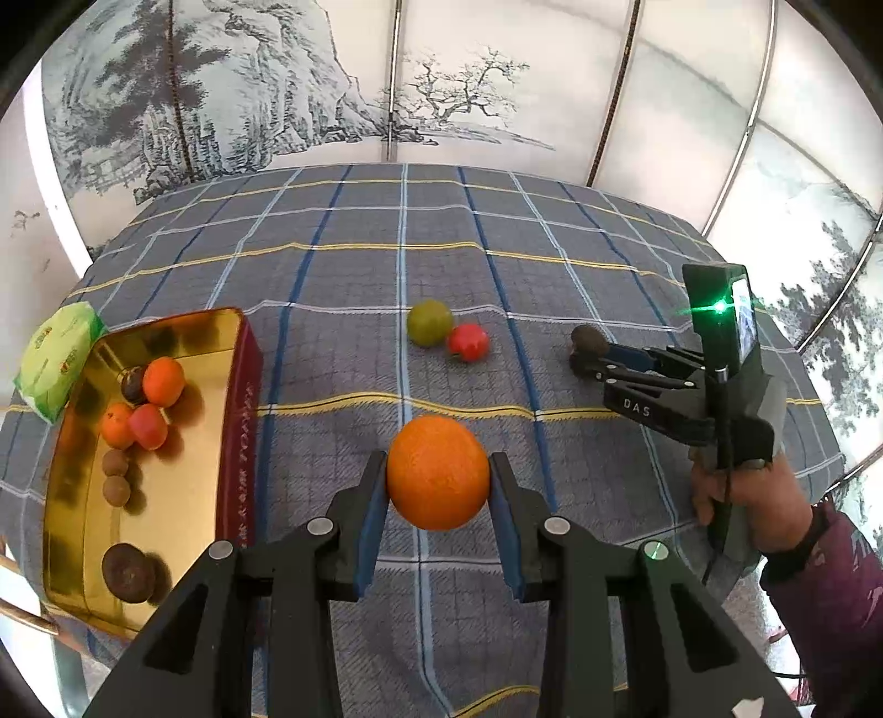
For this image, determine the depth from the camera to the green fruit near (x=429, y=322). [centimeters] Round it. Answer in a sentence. The camera is separated from the green fruit near (x=429, y=322) by 26cm.
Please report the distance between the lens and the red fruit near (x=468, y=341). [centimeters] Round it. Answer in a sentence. From the lens, the red fruit near (x=468, y=341) is about 26cm away.
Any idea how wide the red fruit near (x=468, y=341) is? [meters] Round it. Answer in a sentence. The real width of the red fruit near (x=468, y=341) is roughly 0.03m.
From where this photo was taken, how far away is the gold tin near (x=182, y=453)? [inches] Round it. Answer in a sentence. Relative to the camera, the gold tin near (x=182, y=453) sits at a depth of 8in.
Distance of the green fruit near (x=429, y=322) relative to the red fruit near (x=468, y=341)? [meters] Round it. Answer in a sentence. As the crow flies, the red fruit near (x=468, y=341) to the green fruit near (x=429, y=322) is 0.03m.
